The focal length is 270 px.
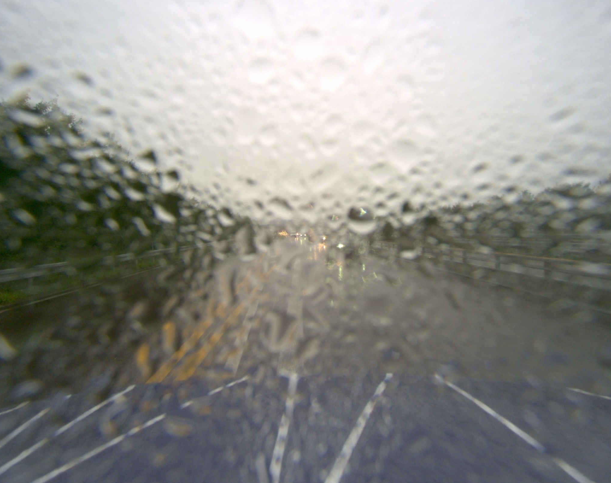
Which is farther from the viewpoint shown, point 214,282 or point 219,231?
point 219,231

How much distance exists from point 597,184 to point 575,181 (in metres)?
4.06

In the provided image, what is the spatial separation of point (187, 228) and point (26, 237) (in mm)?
21202

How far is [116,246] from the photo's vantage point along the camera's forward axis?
17.3 meters

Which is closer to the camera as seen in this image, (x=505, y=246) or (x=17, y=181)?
(x=17, y=181)

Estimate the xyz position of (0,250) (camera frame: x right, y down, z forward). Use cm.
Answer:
(-1149, 33, 996)

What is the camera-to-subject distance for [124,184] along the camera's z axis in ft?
60.9

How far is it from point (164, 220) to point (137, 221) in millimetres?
6681

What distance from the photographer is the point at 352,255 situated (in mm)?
19193

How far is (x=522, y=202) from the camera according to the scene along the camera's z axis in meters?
48.6

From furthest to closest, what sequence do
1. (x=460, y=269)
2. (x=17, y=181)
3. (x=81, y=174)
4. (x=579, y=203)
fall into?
(x=579, y=203), (x=81, y=174), (x=17, y=181), (x=460, y=269)

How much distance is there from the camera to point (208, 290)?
830 cm

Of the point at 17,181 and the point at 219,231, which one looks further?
the point at 219,231

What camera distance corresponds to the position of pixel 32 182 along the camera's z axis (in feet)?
38.3

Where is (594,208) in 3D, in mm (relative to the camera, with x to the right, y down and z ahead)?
(37932, -4301, 37270)

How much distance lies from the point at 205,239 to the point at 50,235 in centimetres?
2665

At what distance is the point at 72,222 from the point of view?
1338cm

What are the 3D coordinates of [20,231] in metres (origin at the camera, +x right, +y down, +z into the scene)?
(-12.29, -0.44, 11.43)

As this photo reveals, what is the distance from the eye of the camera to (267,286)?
864cm

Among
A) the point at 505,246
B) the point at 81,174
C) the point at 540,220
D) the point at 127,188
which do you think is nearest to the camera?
the point at 81,174

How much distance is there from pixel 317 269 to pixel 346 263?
216 inches

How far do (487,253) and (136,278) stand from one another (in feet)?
67.3

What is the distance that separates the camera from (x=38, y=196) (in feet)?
37.2
